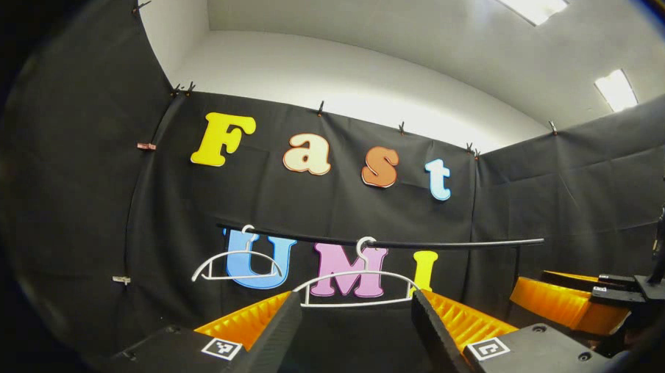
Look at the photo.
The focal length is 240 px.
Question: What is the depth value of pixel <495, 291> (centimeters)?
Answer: Roughly 94.0 cm from the viewpoint.

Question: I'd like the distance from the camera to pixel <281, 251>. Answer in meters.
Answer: I'd estimate 1.006 m.

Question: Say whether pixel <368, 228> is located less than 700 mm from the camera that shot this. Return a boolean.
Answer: False

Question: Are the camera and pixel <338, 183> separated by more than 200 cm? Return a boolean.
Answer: False

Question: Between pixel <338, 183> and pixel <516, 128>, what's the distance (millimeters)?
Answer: Looks like 2441 mm.

